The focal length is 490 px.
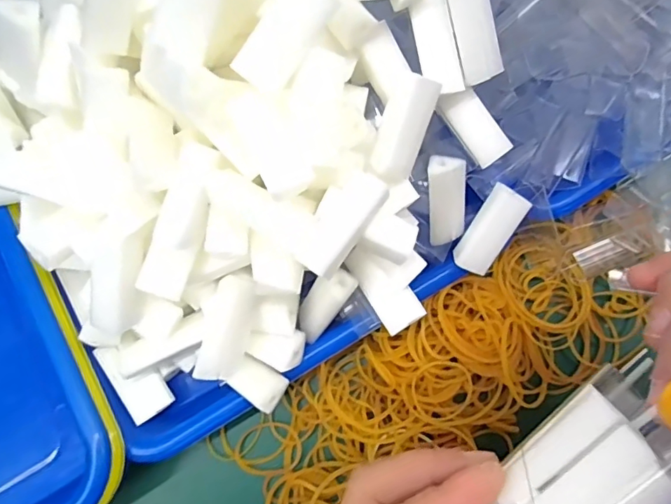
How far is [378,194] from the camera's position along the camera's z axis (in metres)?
0.197

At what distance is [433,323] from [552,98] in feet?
0.459

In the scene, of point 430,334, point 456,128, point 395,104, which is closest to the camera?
point 395,104

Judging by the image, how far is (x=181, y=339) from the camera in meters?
0.259

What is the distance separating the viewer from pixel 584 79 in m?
0.245

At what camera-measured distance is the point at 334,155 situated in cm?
20.4

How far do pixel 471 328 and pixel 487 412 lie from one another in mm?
45

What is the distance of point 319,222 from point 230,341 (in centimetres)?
7.0

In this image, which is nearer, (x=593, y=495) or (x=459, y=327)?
(x=593, y=495)

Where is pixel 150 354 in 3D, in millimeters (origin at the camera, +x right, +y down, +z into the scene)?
(-89, 49, 252)

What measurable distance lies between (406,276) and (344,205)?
0.049 meters

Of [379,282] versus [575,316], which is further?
[575,316]

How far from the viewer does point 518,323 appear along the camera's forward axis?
0.267m

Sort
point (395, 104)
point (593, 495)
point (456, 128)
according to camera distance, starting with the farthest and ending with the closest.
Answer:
point (456, 128) > point (395, 104) > point (593, 495)

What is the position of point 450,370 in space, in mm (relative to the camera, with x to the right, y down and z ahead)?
(60, 61, 252)

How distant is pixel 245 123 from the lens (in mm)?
197

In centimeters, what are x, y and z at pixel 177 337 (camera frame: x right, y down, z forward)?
(-7.8, 4.2, 25.8)

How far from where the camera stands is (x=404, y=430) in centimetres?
25.8

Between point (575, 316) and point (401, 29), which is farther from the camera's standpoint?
point (575, 316)

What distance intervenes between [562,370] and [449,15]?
19.9 cm

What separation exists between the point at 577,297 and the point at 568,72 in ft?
0.411

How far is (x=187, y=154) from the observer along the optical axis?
0.707ft

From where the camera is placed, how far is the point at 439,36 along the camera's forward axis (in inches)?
8.22
